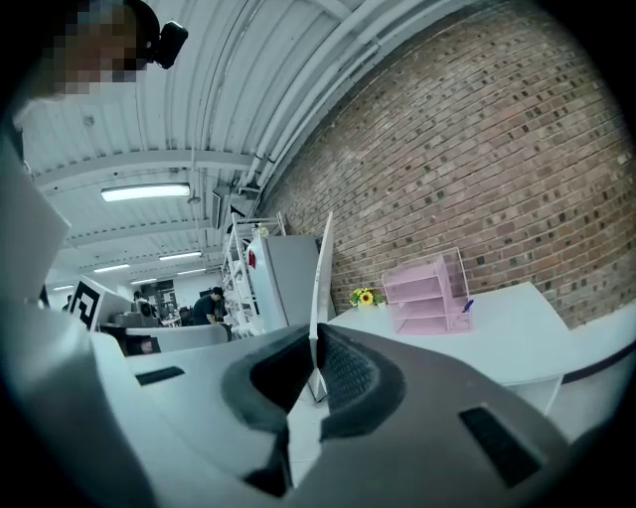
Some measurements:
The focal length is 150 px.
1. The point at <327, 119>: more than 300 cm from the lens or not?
no
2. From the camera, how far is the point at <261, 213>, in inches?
Its depth is about 101.1 in.
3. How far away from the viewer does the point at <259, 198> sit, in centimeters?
Maybe 228.6 cm.
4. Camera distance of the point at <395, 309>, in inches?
Around 23.1 in.
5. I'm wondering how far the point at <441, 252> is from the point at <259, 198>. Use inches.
Looks like 96.1 in.
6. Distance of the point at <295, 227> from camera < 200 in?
yes
